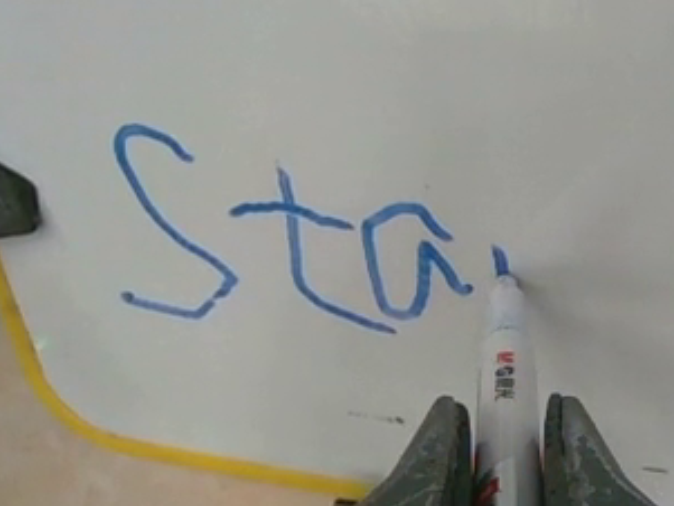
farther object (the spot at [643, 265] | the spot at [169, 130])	spot at [169, 130]
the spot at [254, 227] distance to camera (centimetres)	22.9
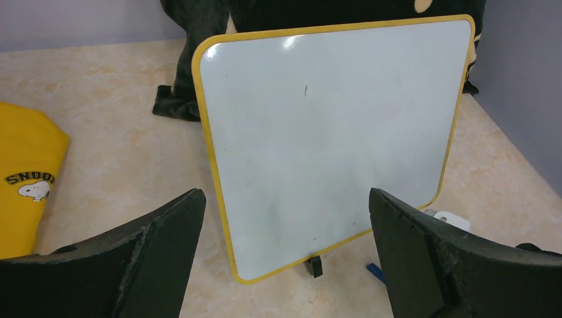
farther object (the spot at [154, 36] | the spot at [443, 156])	spot at [154, 36]
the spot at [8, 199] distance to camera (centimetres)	31.8
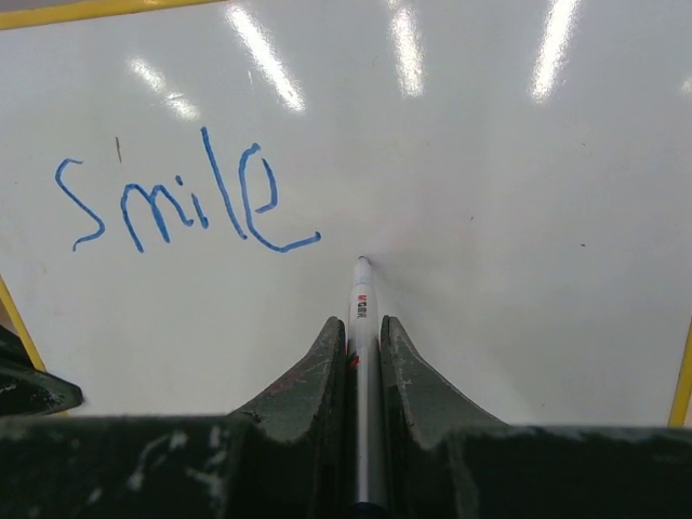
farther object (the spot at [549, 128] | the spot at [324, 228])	spot at [324, 228]
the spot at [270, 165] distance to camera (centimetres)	19.9
